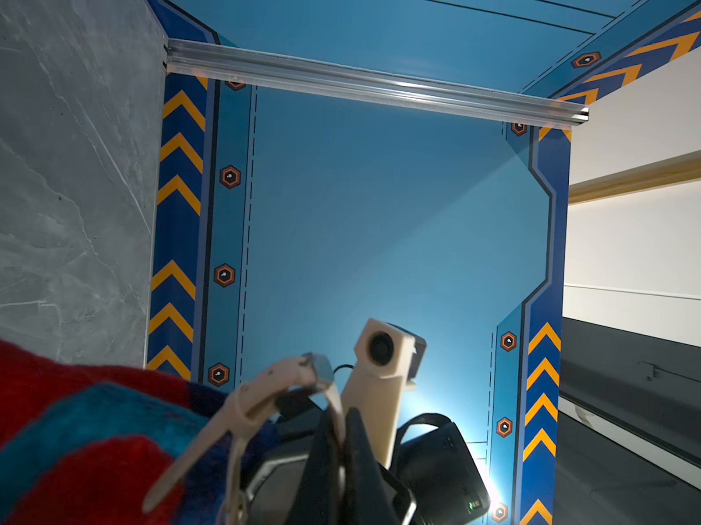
Question: Okay, how far behind the spot at (101, 99) does the spot at (332, 343) sit (inches)? Return JSON.
Answer: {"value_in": 11.9}

Question: Depth of the spot at (332, 353) from the viewer (inches)? Return JSON.
Answer: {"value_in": 26.0}

Question: What's the z-distance of the spot at (218, 142) from the camera (inches)? Return JSON.
Answer: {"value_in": 24.2}

Question: Estimate how far from the lens the spot at (177, 125) is. In inches, please. Return JSON.
Answer: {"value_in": 23.6}

